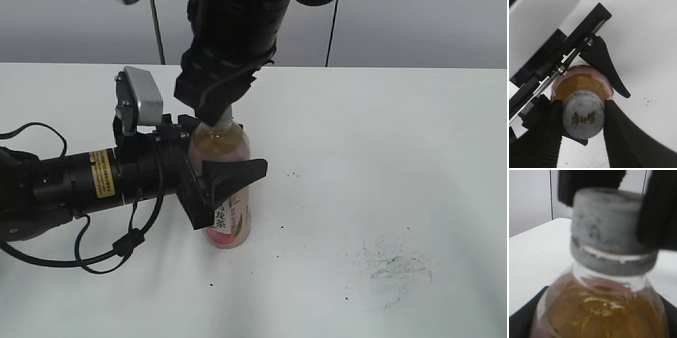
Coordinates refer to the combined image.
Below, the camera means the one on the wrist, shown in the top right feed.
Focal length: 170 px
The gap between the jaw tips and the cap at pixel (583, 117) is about 0.011 metres.
